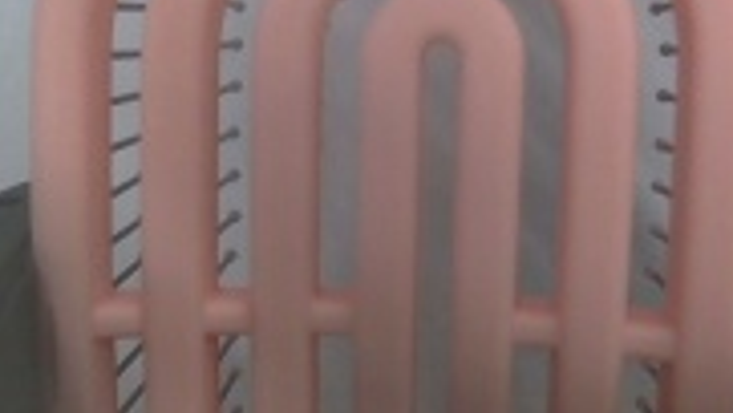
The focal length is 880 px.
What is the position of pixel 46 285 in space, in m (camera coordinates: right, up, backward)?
(-0.029, -0.007, -0.079)

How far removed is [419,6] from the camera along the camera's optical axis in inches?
2.91

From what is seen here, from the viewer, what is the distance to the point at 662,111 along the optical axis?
0.360ft

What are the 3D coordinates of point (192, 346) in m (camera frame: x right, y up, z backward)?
(-0.015, -0.012, -0.077)

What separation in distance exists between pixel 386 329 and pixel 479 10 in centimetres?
2.8

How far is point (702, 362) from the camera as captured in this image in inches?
2.90

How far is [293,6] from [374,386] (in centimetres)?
3.4

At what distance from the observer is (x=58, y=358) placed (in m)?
0.079

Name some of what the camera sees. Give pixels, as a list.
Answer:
- hairbrush (439,212)

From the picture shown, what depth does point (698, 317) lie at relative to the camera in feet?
0.242

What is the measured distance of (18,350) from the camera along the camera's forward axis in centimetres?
7.5

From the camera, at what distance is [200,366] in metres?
0.077

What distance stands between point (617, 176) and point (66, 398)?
0.171 feet

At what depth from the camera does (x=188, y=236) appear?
0.250 feet

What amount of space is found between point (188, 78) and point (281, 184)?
0.040 feet

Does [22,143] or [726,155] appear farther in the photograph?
[22,143]
